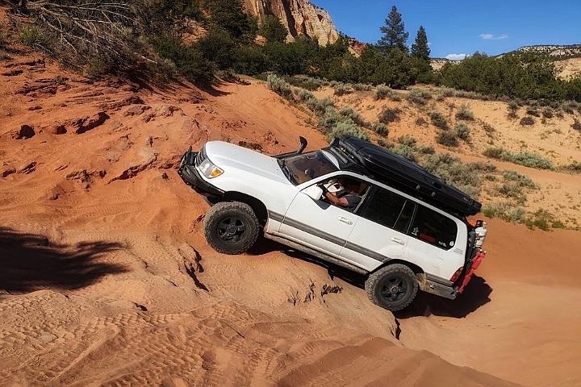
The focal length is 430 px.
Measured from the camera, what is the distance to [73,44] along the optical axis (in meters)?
11.0

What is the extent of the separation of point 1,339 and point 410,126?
23.7 m

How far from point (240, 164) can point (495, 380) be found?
13.1 feet

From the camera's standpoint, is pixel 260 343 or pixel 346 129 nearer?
pixel 260 343

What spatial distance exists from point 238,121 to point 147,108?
2621mm

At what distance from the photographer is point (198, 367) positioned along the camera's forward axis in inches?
121

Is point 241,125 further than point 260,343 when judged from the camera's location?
Yes

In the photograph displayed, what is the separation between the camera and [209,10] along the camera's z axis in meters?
43.2

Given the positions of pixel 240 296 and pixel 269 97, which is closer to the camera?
pixel 240 296

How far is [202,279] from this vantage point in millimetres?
5414

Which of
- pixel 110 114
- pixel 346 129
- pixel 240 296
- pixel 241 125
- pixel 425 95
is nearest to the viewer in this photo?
pixel 240 296

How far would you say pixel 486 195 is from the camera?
587 inches

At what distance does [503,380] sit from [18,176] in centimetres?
739

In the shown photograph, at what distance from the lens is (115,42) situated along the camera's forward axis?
12.0m

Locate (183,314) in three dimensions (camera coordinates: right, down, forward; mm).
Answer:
(-970, 1101, 3885)

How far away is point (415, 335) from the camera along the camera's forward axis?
20.6ft

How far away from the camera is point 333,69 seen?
3791 cm

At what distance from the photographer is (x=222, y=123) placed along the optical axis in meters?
10.7

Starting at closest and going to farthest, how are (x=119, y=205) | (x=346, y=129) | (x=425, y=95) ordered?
1. (x=119, y=205)
2. (x=346, y=129)
3. (x=425, y=95)

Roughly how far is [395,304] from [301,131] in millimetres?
9441

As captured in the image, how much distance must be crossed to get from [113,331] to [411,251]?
4.29m

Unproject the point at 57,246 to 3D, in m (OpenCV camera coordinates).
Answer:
(-2.98, 0.68, 5.49)

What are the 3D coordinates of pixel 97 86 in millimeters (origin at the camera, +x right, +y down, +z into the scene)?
(-4547, -2515, 10078)
